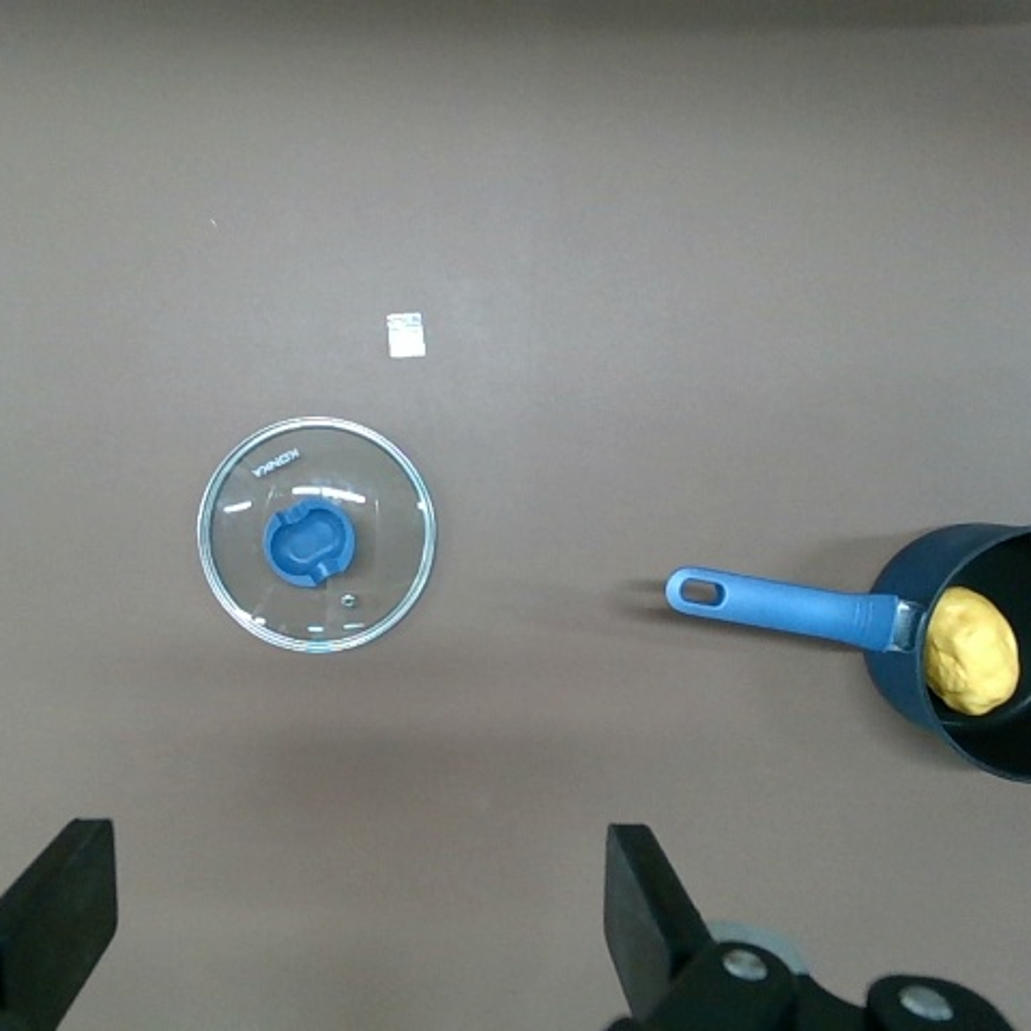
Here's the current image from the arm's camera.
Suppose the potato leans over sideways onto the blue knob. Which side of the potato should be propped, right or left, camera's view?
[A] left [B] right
A
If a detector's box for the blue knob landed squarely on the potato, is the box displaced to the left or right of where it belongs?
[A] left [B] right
B
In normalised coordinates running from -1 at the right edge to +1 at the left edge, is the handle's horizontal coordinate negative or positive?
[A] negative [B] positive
A
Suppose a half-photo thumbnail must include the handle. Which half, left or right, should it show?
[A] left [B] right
B
